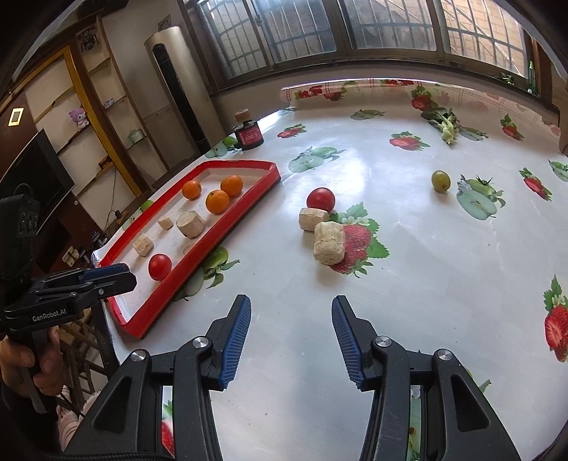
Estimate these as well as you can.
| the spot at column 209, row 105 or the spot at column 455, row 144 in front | the spot at column 455, row 144 |
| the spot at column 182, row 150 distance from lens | 1.9 m |
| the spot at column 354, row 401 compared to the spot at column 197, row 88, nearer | the spot at column 354, row 401 |
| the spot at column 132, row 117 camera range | 1.4 m |
